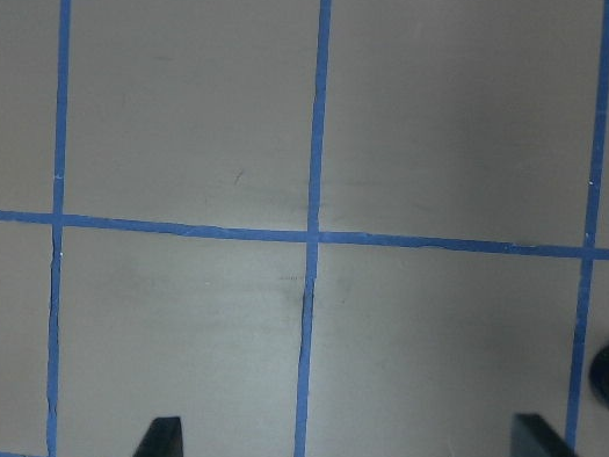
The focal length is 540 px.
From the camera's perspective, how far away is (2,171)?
50.4 centimetres

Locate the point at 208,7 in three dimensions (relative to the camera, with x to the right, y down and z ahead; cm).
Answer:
(-8.6, -19.7, 48.0)

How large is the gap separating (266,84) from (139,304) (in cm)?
23.4

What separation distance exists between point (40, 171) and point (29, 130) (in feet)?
0.127

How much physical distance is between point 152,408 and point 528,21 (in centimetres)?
48.5

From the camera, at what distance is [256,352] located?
1.621ft

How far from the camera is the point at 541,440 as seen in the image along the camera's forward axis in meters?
0.128

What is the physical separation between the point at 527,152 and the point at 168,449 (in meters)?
0.421

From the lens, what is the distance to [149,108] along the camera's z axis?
49.0cm

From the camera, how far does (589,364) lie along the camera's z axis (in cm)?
47.2

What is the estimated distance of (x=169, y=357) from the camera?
501 millimetres

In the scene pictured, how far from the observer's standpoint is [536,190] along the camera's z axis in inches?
18.38

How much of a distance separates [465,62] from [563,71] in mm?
82

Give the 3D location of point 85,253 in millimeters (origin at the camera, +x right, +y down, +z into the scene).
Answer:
(-205, 23, 502)

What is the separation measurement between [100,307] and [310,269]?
202 mm

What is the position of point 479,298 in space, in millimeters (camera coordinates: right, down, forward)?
(155, 62, 476)

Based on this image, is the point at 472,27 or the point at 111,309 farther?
the point at 111,309

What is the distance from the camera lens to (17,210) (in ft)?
1.657

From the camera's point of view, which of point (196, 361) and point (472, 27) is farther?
point (196, 361)

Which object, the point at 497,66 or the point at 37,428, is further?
the point at 37,428

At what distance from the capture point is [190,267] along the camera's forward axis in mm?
495
